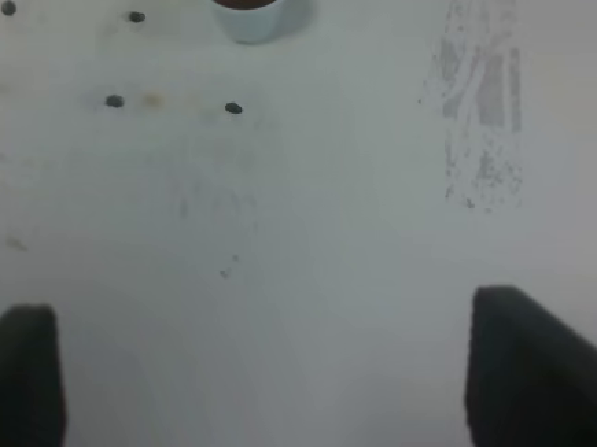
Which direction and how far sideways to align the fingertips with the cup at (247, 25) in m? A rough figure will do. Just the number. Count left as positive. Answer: -0.02
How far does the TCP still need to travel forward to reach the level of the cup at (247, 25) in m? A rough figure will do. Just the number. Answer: 0.39
